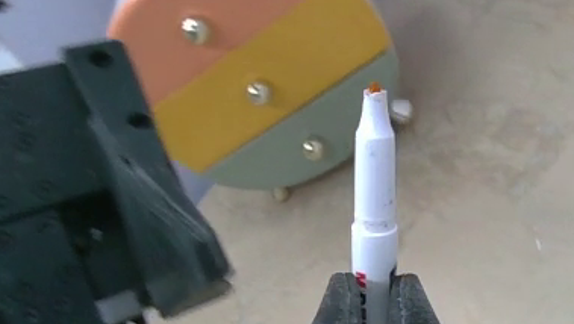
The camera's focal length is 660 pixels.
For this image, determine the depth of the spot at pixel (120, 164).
approximately 8.0 in
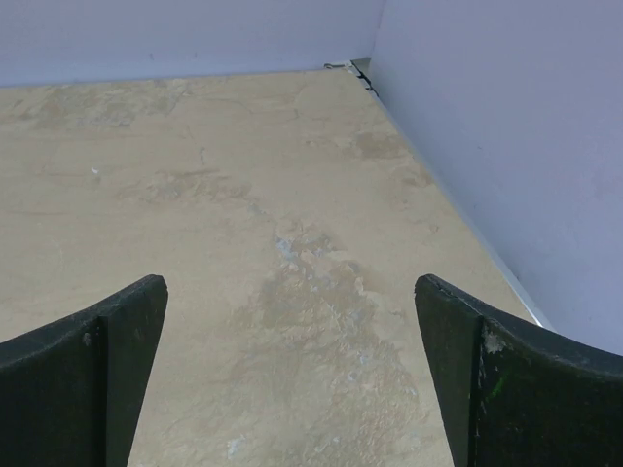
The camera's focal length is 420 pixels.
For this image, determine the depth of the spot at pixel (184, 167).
approximately 13.9 in
